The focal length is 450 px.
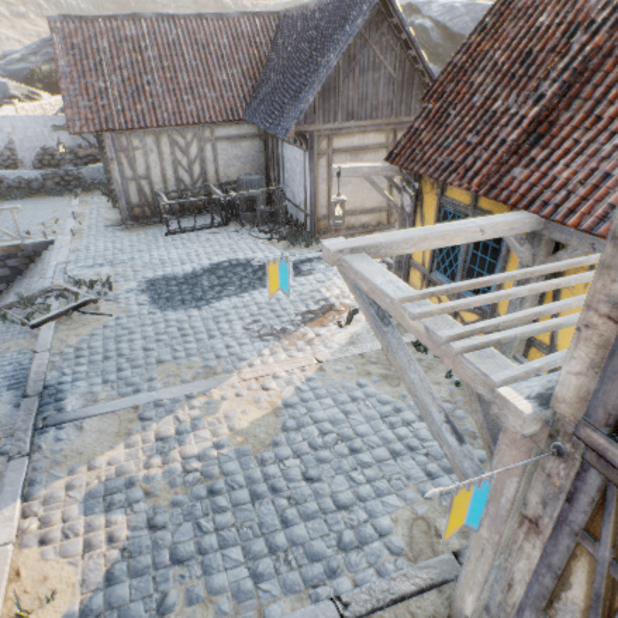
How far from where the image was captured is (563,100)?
6554 mm

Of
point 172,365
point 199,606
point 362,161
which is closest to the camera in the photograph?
point 199,606

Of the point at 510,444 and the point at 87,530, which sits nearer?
the point at 510,444

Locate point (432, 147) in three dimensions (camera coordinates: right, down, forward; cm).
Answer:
(210, -277, 801)

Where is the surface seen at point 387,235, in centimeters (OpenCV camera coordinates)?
(89, -83, 526)

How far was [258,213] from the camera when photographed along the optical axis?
47.4ft

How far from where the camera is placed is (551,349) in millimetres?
6450

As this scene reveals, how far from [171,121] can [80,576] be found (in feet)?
43.3

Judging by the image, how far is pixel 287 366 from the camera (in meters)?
7.97

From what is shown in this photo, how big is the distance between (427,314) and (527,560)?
1863 mm

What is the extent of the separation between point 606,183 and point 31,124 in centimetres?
2070

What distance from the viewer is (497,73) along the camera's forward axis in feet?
25.1

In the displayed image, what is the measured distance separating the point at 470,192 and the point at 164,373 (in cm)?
579

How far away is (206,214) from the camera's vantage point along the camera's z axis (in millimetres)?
15556

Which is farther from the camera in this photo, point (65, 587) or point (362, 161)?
point (362, 161)

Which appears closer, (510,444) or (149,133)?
(510,444)

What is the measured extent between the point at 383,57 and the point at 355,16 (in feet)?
4.05

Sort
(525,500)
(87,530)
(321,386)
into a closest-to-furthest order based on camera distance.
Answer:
(525,500), (87,530), (321,386)

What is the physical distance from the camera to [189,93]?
14807 millimetres

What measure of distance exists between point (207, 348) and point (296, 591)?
4.89m

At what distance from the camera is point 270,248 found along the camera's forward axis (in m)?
13.0

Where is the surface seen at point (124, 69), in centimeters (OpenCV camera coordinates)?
(-594, -765, 1453)

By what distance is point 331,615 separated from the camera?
14.2 ft
